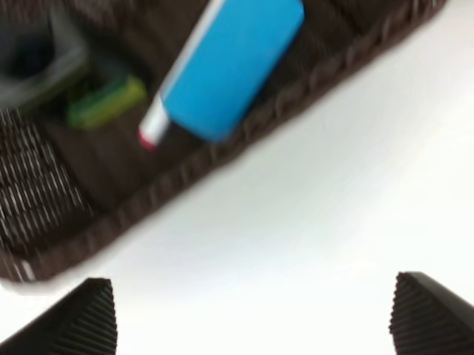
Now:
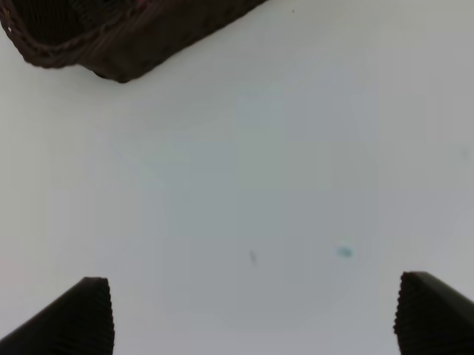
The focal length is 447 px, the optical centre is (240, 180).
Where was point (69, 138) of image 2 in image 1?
hidden
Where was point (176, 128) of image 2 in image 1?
[189, 289]
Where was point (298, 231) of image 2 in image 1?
out of view
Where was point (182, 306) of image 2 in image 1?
out of view
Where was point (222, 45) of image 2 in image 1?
[234, 176]
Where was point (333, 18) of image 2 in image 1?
[378, 131]
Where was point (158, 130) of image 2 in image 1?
[167, 292]
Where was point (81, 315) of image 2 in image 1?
on the gripper
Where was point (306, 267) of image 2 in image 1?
out of view
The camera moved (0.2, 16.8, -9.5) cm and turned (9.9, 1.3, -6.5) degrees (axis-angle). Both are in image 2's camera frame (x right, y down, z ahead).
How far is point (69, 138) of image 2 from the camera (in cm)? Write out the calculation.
Same point in image 1: hidden, so can't triangulate
Estimated depth ≈ 40.1 cm
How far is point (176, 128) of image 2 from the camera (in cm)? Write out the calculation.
Same point in image 1: (189, 289)
Lens distortion: small
Corrected for the turn = (189, 289) rotated by (-9.9, -1.3, 6.5) degrees = (158, 368)
Parallax in y = 368 − 128 = 240 px
Pixels from centre = 368 − 180 = 188 px
Depth = (focal length × move down − pixels from centre × move ahead) ÷ parallax = (447 × 16.8 − 188 × (-9.5)) ÷ 240 = (7509.6 − (-1786)) ÷ 240 = 9295.6 ÷ 240 = 38.7 cm
